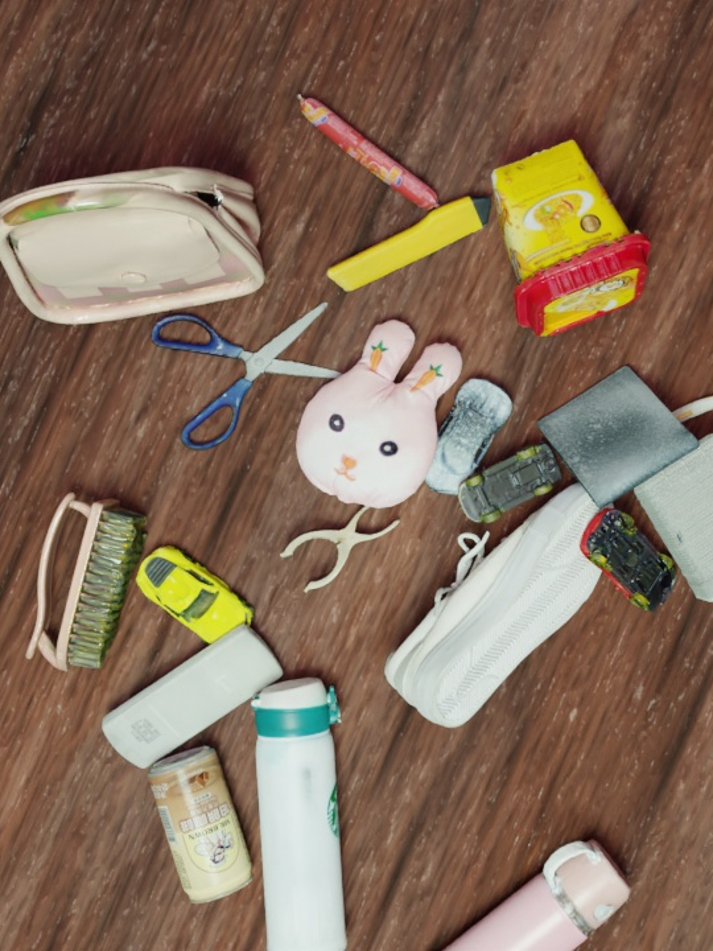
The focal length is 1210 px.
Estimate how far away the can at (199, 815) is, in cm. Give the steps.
Opposite edges: (177, 753), (223, 898)
Real size across the line of sight ≈ 12.6 cm
Apparent size = sqrt((223 - 177)^2 + (898 - 753)^2) = 152 px
Depth = focal length * real size / apparent size = 1210 * 12.6 / 152 = 100.3 cm
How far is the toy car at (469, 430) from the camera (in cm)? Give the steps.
Opposite edges: (494, 384), (435, 491)
Real size across the line of sight ≈ 10.4 cm
Apparent size = sqrt((494 - 435)^2 + (491 - 384)^2) = 122 px
Depth = focal length * real size / apparent size = 1210 * 10.4 / 122 = 103.1 cm
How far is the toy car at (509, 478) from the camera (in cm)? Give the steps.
Opposite edges: (461, 508), (557, 459)
Real size across the line of sight ≈ 9.1 cm
Apparent size = sqrt((557 - 461)^2 + (508 - 459)^2) = 108 px
Depth = focal length * real size / apparent size = 1210 * 9.1 / 108 = 102.0 cm
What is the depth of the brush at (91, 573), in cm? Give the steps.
Opposite edges: (109, 500), (54, 668)
Real size across the line of sight ≈ 14.7 cm
Apparent size = sqrt((109 - 54)^2 + (668 - 500)^2) = 177 px
Depth = focal length * real size / apparent size = 1210 * 14.7 / 177 = 100.5 cm
